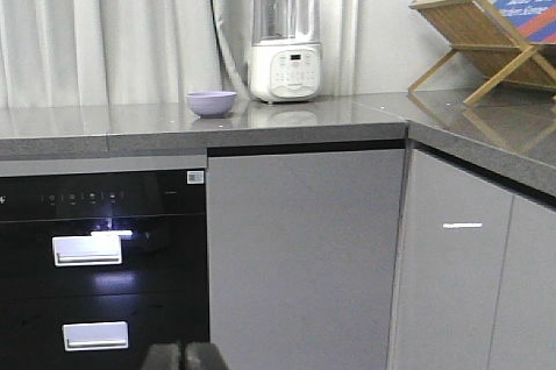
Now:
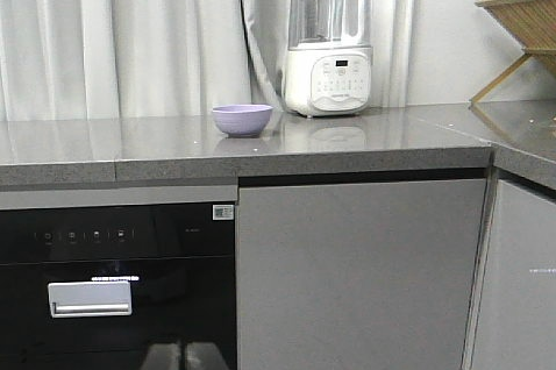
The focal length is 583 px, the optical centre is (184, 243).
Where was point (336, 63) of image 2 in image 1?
[291, 57]
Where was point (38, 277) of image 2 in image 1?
[45, 232]
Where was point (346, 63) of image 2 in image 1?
[299, 57]
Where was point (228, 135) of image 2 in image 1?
[200, 116]
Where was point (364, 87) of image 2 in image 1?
[315, 78]
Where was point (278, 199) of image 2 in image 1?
[240, 166]
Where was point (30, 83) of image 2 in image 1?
[30, 74]
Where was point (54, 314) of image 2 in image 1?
[57, 263]
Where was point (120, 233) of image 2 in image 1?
[111, 195]
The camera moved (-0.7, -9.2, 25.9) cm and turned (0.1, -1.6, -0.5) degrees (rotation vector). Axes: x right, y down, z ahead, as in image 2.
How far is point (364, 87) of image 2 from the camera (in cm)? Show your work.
In image 1: (315, 78)
Lens distortion: small
Corrected for the turn = (315, 78) rotated by (-0.1, 1.6, 0.5) degrees = (334, 79)
Disparity in x = 334 - 364 = -30 px
Pixels from centre = 334 - 184 = 150 px
Depth = (focal length * move right - pixels from centre * move ahead) / disparity = (583 * (-0.7) - 150 * 25.9) / (-30) = (-408.1 - 3885) / (-30) = -4293.1 / (-30) = 143.1 cm
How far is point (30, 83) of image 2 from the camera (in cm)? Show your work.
In image 1: (30, 74)
Lens distortion: small
Corrected for the turn = (30, 74) rotated by (-0.1, 1.6, 0.5) degrees = (49, 75)
Disparity in x = 49 - 30 = 19 px
Pixels from centre = 49 - 184 = -135 px
Depth = (focal length * move right - pixels from centre * move ahead) / disparity = (583 * (-0.7) - (-135) * 25.9) / 19 = (-408.1 - (-3496.5)) / 19 = 3088.4 / 19 = 162.5 cm
